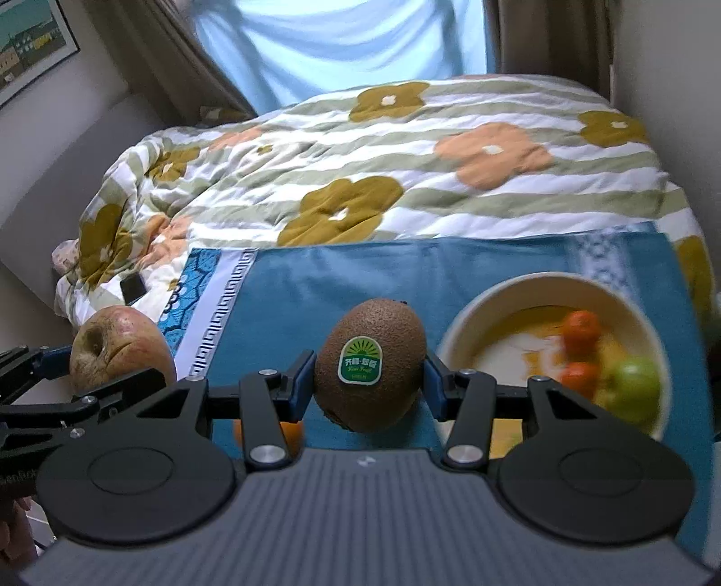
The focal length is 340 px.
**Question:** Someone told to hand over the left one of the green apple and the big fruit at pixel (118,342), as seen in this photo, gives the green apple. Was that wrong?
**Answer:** Yes.

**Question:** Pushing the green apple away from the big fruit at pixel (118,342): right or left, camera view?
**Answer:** Right.

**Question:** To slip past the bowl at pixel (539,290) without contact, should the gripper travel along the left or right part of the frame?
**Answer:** Left.

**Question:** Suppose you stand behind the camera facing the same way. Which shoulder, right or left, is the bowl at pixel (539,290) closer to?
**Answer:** Right.

